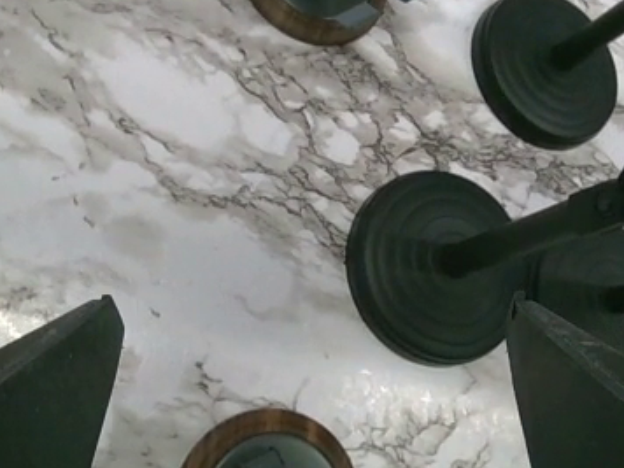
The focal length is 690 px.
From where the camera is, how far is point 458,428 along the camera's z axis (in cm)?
38.0

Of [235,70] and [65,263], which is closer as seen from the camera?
[65,263]

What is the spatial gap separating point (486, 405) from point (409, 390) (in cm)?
5.1

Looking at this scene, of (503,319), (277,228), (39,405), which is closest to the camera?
(39,405)

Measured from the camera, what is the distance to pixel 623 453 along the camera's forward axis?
0.088 meters

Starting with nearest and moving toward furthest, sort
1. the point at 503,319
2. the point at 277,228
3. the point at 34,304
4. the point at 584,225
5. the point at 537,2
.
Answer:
the point at 584,225, the point at 34,304, the point at 277,228, the point at 503,319, the point at 537,2

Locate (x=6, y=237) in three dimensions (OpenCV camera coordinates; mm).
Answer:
(-140, 2, 320)

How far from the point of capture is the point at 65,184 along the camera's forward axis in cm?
33.5

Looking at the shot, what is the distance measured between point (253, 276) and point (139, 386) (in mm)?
78

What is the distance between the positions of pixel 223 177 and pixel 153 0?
10.5 centimetres

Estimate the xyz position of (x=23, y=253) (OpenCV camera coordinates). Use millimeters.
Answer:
(-133, 9, 322)

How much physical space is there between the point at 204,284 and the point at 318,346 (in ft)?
0.222

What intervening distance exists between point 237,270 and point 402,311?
9.1 centimetres

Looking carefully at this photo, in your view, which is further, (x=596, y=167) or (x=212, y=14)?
(x=596, y=167)

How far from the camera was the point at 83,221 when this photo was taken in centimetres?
33.4

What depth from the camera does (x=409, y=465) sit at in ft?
1.197

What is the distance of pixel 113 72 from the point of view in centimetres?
35.6

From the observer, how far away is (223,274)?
1.158ft

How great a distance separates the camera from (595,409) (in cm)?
9.8

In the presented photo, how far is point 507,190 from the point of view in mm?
431

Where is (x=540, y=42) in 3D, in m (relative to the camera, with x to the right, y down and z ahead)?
(0.151, -0.126, 0.445)

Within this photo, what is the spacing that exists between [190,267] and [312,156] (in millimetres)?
94

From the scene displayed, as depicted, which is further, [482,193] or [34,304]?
[482,193]
